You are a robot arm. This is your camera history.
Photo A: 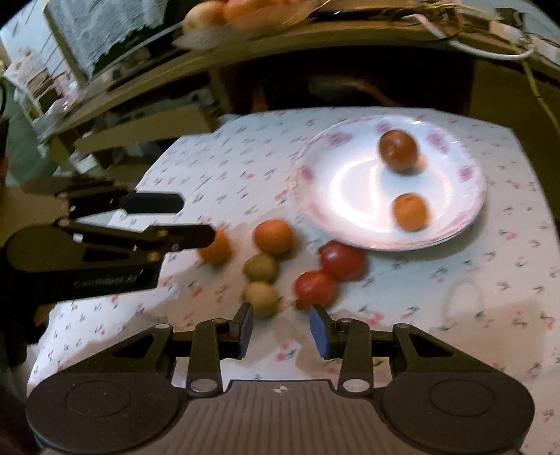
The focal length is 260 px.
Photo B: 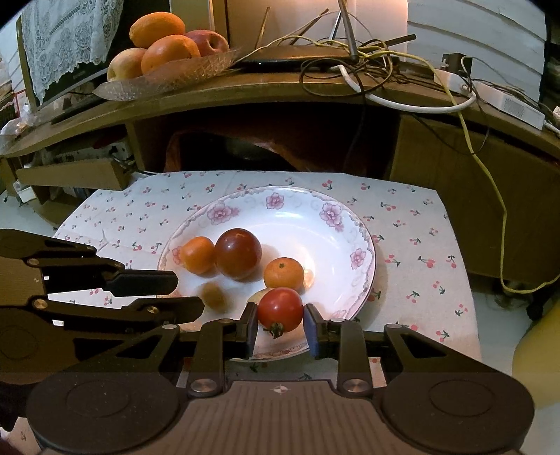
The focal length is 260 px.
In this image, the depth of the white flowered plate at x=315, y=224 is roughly twenty-five centimetres.
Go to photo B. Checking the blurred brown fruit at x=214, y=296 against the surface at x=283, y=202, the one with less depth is the blurred brown fruit at x=214, y=296.
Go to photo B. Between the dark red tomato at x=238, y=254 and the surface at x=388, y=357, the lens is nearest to the surface at x=388, y=357.
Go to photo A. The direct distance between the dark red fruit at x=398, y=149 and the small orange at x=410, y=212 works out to seven centimetres.
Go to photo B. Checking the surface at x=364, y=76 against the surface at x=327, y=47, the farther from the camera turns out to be the surface at x=327, y=47.
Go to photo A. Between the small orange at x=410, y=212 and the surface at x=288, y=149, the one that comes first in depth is the small orange at x=410, y=212.
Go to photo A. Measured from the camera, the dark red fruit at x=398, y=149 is twenty-one centimetres away.
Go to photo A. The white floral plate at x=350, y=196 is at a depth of twenty-four centimetres.
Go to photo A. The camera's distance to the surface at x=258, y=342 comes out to nineteen centimetres.
